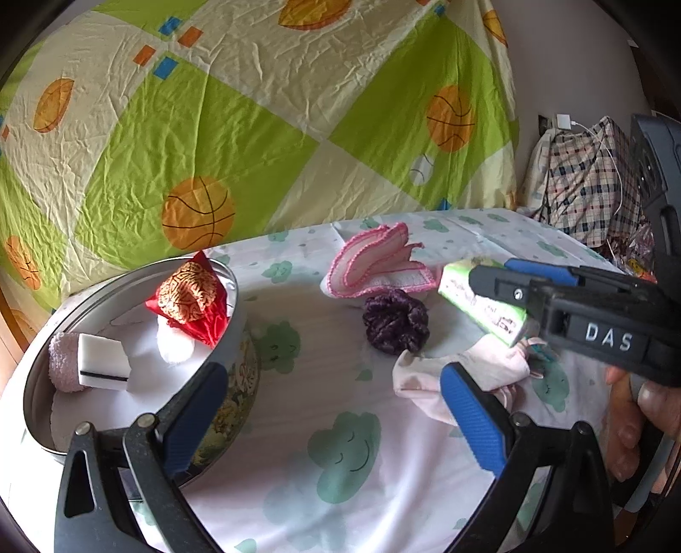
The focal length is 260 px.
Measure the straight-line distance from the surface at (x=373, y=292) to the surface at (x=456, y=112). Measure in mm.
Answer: 491 mm
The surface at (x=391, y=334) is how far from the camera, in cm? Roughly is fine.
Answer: 20 cm
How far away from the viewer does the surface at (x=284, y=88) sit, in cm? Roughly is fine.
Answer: 33 cm
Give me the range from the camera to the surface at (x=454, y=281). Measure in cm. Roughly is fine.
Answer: 15 cm
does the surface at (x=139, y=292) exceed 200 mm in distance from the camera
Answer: yes
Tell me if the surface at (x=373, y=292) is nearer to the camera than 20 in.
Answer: yes
